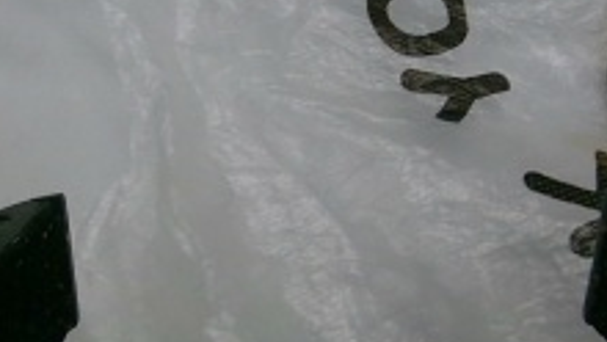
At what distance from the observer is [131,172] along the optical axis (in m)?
0.147

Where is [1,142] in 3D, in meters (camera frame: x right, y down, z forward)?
(-0.079, -0.008, 0.152)

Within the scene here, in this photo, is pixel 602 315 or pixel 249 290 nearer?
pixel 602 315

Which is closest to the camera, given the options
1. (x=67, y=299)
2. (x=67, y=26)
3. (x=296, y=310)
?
(x=67, y=299)

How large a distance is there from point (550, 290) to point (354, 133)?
57mm

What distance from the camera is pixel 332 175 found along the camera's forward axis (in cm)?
14.6

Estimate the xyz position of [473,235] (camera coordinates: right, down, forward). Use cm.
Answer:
(3.8, 1.5, 13.9)

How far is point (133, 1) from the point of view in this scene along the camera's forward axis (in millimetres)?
174

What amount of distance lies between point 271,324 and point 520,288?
0.180 feet

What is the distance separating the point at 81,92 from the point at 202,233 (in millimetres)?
55

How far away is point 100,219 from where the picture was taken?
141 millimetres

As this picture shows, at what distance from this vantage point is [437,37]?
165 millimetres

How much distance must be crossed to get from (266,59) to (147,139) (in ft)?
0.127

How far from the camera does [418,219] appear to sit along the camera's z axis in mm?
140

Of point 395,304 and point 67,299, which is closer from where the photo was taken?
point 67,299

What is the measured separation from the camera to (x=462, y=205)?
0.466ft

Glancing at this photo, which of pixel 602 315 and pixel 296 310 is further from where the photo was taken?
pixel 296 310

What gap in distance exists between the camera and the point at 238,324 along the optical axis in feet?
0.426

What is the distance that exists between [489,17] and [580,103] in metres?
0.034

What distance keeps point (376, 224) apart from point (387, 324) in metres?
0.023

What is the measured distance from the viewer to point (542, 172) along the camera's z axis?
0.147 metres

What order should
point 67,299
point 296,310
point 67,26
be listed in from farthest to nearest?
point 67,26
point 296,310
point 67,299

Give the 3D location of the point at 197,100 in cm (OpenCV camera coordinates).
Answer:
(-2.8, -1.8, 15.7)
